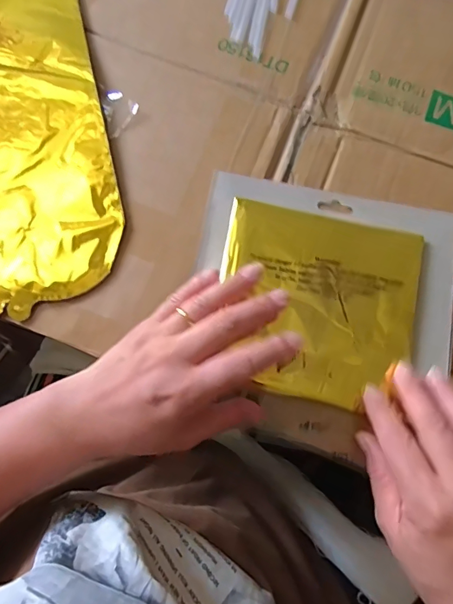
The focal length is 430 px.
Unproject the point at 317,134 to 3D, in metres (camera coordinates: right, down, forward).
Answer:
(0.075, -0.139, 0.359)

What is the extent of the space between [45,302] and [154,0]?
29.1cm

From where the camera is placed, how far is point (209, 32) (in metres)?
0.38

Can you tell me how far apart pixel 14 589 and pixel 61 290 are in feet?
0.63

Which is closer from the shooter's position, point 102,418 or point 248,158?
point 102,418

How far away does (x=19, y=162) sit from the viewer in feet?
1.12

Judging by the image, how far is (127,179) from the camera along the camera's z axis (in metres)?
0.34

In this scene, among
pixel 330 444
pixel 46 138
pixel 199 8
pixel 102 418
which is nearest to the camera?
pixel 102 418

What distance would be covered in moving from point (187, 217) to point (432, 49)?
0.881ft

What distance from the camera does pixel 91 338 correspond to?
1.031 feet

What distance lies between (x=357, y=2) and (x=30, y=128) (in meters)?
0.31

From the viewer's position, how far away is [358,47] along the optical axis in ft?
1.26

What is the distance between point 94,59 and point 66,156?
0.10 metres

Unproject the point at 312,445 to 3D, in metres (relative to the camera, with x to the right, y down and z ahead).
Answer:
(0.061, 0.102, 0.308)

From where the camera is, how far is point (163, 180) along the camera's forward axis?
34.2 cm

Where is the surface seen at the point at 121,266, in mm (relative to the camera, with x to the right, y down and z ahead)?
(-79, -27, 326)

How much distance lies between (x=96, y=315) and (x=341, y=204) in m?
0.21

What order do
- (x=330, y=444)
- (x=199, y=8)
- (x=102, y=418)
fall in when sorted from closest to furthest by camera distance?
(x=102, y=418)
(x=330, y=444)
(x=199, y=8)

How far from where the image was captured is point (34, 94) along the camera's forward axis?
13.88 inches

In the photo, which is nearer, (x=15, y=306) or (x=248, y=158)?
(x=15, y=306)

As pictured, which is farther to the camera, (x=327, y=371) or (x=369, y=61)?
(x=369, y=61)

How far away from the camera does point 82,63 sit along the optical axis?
0.36 m

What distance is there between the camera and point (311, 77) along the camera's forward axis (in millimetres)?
375
